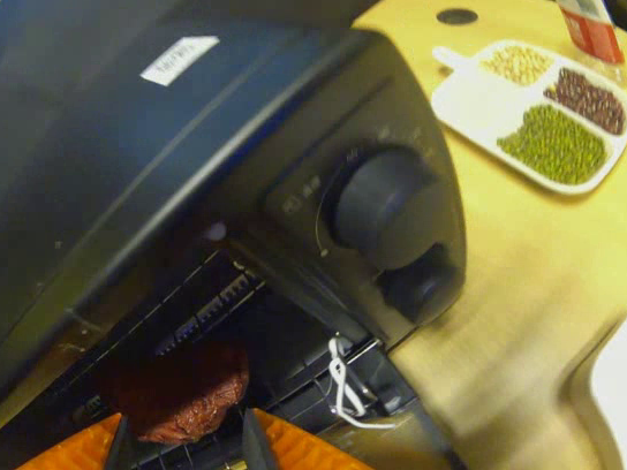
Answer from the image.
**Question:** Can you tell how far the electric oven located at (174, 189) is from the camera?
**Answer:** Roughly 7.7 cm from the viewpoint.

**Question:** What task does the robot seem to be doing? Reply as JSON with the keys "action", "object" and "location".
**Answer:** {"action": "placing or retrieving", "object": "reddish-brown food-like item", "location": "toaster oven"}

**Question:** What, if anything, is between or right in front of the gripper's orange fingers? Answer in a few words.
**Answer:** A reddish-brown, meat-like item

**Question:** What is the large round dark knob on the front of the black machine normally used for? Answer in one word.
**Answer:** Adjusting

